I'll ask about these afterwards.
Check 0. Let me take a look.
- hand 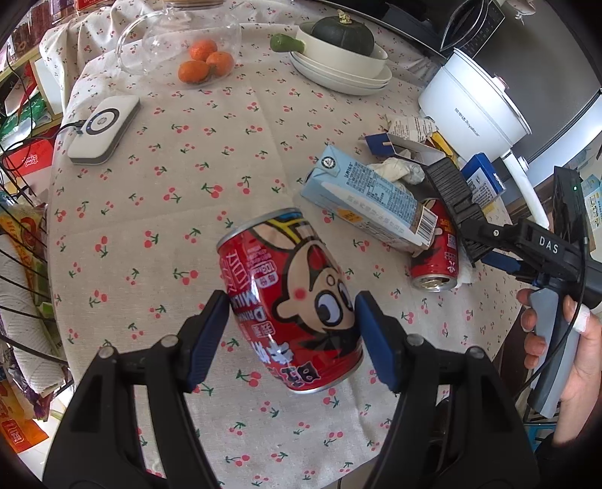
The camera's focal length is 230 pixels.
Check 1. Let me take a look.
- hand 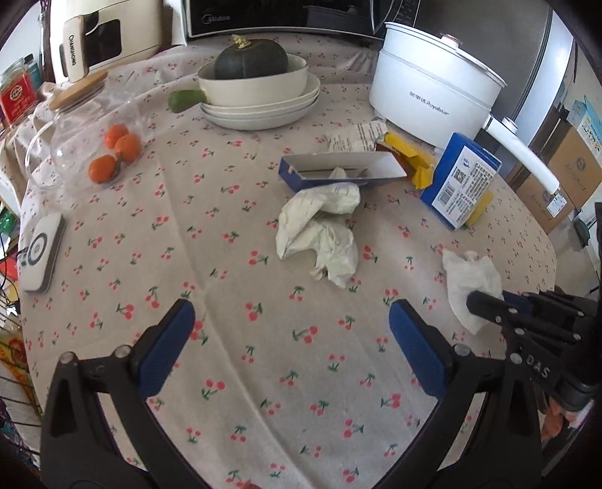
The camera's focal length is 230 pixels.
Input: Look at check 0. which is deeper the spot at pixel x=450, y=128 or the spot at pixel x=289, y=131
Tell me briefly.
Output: Probably the spot at pixel x=450, y=128.
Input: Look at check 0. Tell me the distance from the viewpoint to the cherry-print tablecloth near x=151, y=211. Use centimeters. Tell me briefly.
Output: Its depth is about 16.3 cm.
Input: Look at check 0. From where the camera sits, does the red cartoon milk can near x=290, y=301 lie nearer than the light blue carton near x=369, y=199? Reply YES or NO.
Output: YES
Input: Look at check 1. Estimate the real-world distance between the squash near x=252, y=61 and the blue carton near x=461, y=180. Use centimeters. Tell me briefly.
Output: Roughly 26.9 cm.
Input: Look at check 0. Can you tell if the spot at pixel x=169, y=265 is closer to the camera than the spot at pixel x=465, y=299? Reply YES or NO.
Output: YES
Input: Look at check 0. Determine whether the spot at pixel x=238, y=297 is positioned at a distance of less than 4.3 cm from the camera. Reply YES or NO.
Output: NO
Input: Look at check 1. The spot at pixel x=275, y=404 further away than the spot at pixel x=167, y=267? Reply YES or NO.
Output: NO
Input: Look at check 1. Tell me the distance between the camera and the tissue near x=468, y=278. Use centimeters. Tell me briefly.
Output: 15.9 cm or so.
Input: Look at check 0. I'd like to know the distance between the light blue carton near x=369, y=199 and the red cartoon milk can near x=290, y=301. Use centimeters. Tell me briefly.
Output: roughly 10.6 cm
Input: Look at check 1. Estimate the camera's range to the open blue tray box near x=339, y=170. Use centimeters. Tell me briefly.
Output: About 16.9 cm.
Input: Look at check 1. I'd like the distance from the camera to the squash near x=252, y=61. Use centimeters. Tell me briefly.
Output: About 21.8 cm from the camera.
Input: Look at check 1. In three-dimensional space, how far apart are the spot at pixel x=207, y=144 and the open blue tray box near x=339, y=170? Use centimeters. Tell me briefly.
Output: About 17.4 cm, straight-line.
